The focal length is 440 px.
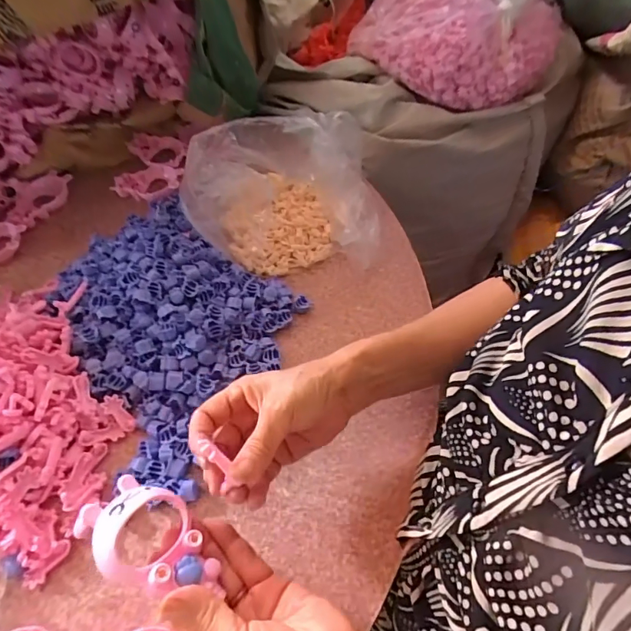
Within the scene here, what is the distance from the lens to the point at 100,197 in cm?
65.6

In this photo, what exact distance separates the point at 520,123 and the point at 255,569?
2.211 ft

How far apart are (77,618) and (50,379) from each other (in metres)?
0.197

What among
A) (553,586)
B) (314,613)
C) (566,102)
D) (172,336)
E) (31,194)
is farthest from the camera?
(566,102)

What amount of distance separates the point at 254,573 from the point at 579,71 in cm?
85.9

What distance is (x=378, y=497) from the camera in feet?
1.227

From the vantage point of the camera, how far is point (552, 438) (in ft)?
0.682

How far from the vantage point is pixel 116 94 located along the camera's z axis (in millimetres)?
676

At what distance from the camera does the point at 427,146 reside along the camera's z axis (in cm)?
64.5

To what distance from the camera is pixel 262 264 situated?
531 mm

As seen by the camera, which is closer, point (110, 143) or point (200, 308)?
point (200, 308)

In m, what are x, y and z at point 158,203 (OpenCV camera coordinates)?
(-0.216, -0.155, 0.604)

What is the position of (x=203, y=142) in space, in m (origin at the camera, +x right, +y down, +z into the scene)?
(-0.124, -0.192, 0.487)

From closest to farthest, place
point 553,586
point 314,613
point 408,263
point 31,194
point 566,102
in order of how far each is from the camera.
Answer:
1. point 553,586
2. point 314,613
3. point 408,263
4. point 31,194
5. point 566,102

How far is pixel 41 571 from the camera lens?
0.354 m

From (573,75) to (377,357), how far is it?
661mm

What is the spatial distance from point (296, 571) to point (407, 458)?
0.426ft

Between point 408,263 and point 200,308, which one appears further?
point 408,263

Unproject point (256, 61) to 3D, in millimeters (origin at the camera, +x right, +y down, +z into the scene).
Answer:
(-94, -403, 696)

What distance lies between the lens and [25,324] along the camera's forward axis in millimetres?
439

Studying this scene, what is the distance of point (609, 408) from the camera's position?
0.607ft

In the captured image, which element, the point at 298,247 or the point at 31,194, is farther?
the point at 31,194

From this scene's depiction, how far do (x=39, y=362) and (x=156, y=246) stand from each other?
17.4 cm
